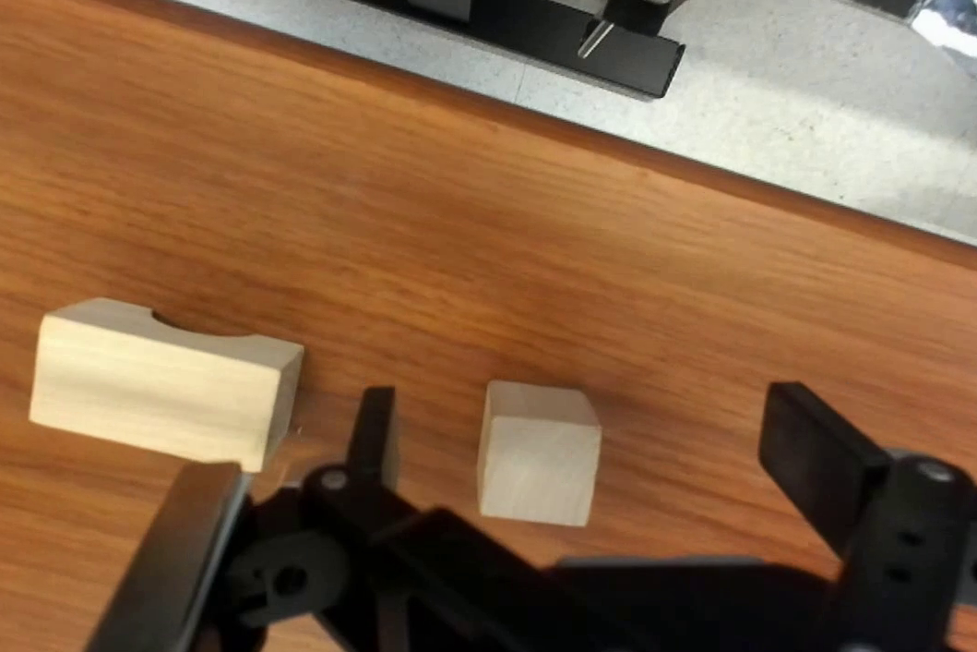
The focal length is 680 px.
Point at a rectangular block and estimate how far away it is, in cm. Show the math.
Location: (150, 387)
Endpoints: (147, 448), (175, 328)
Span in pixels = sqrt((175 - 147)^2 + (448 - 328)^2) = 123 px
True span: about 3.4 cm
Depth = focal length * true span / span in pixels = 680 * 3.4 / 123 = 18.8 cm
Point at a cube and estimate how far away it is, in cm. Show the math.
Location: (537, 466)
Endpoints: (531, 522), (547, 386)
Span in pixels = sqrt((547 - 531)^2 + (522 - 386)^2) = 137 px
True span: about 3.9 cm
Depth = focal length * true span / span in pixels = 680 * 3.9 / 137 = 19.4 cm
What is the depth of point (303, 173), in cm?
19.1
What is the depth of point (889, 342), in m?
0.200
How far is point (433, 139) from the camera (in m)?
0.189
